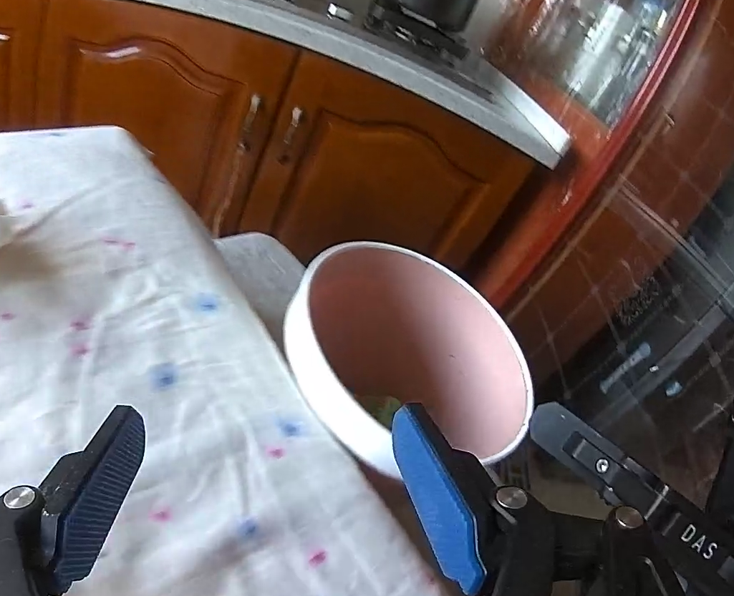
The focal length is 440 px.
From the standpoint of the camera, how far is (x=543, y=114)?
760 mm

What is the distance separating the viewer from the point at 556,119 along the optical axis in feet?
2.742

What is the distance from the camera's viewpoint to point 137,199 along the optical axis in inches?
11.71

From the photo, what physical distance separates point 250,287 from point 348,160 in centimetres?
29.2

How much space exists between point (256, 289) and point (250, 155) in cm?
26.1

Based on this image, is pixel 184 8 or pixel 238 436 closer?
pixel 238 436

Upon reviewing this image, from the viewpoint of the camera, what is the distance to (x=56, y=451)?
16.4 centimetres

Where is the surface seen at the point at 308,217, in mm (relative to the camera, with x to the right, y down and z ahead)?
(-107, -153, 821)

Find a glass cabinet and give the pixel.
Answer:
[716,183]

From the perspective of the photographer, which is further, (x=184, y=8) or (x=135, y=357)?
(x=184, y=8)

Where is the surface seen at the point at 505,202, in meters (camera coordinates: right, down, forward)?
(0.268, -0.177, 0.799)

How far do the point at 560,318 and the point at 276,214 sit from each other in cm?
54.2

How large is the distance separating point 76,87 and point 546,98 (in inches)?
38.36

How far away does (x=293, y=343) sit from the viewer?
0.280 metres

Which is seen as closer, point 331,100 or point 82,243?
point 82,243

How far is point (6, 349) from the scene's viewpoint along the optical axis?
18.0cm

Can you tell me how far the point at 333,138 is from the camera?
0.712m

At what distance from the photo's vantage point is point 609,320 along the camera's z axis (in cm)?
57.2
